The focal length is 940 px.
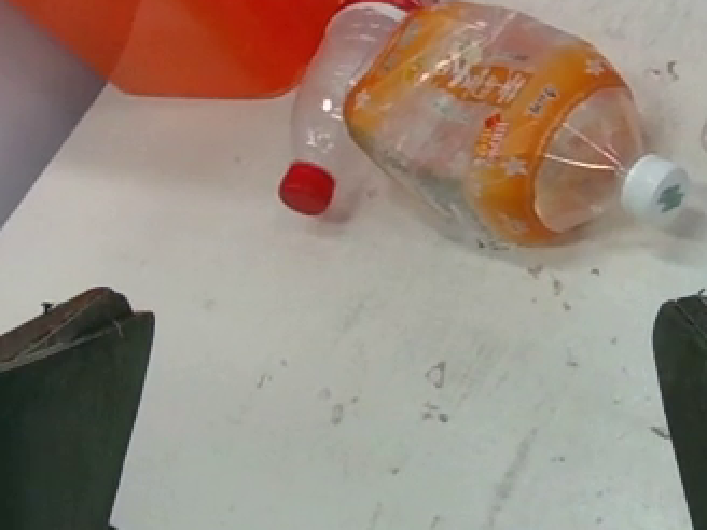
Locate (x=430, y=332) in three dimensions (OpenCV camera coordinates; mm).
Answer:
(41, 35, 495)

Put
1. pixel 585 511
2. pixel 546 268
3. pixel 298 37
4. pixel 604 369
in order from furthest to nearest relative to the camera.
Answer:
1. pixel 298 37
2. pixel 546 268
3. pixel 604 369
4. pixel 585 511

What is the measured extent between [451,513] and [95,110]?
0.533 m

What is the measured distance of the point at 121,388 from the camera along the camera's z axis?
0.476ft

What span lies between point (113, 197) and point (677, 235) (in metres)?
0.451

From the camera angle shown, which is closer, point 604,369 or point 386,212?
point 604,369

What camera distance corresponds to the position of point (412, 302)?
1.681 ft

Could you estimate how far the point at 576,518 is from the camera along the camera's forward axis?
40.1 cm

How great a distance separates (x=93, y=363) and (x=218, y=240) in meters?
0.509

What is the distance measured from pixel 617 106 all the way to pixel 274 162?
27.6cm

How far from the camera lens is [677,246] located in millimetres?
440

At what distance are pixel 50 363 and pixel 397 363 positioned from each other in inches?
15.31

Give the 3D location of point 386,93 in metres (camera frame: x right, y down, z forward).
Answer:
(0.019, -0.094, 0.509)

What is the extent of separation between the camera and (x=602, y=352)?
1.422ft

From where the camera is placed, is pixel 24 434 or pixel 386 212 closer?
pixel 24 434

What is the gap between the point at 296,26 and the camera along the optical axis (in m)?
0.661

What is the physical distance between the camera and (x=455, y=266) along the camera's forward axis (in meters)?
0.510

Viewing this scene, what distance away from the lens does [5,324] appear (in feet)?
2.355

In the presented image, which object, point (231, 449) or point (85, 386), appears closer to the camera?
point (85, 386)

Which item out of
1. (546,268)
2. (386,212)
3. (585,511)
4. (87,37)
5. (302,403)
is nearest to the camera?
(585,511)

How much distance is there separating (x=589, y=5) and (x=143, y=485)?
0.389m

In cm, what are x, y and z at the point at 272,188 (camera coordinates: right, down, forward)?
(-5.3, -5.2, 63.0)

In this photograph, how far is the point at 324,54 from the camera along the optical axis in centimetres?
59.4
